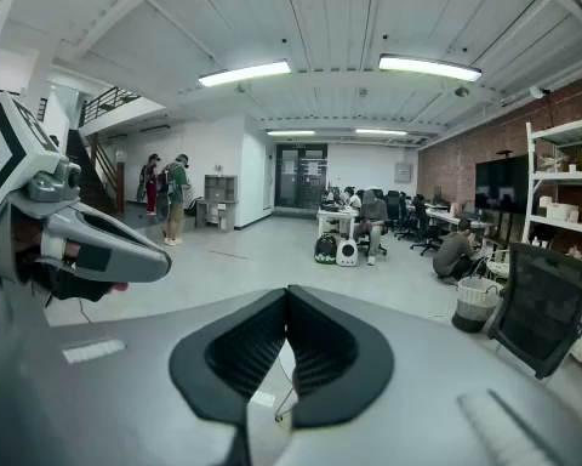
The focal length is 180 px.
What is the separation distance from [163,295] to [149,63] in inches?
114.28

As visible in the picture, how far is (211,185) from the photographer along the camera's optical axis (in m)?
3.889

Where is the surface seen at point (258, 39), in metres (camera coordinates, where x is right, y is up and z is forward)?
(-0.365, 2.099, 1.322)

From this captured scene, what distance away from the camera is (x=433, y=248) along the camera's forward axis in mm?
2996

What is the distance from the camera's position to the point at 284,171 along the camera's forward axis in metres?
4.982

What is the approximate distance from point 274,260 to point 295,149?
345.7 cm

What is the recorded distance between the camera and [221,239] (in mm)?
3380

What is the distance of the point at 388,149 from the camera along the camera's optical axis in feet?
14.420

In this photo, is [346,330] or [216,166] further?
[216,166]

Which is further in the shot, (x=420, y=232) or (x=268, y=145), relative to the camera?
(x=268, y=145)

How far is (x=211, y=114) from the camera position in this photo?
344.3cm

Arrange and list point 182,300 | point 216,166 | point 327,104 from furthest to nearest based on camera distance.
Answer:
point 216,166 > point 327,104 > point 182,300

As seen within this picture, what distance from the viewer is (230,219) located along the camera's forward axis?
3927 mm

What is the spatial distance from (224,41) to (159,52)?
0.888 m

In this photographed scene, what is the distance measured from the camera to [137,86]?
180.2cm

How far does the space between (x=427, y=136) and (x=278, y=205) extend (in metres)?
4.563

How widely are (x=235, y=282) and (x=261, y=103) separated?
325.1 cm

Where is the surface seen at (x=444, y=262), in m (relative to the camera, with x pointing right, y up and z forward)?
(1.984, -0.463, 2.015)

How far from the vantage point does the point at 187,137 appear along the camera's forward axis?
147.40 inches

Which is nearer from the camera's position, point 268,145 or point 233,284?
point 233,284

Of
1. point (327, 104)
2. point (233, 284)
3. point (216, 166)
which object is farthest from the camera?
point (216, 166)

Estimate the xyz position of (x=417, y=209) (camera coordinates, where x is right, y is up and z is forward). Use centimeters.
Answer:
(232.2, 35.9, 295.5)

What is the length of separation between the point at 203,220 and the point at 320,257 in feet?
9.406
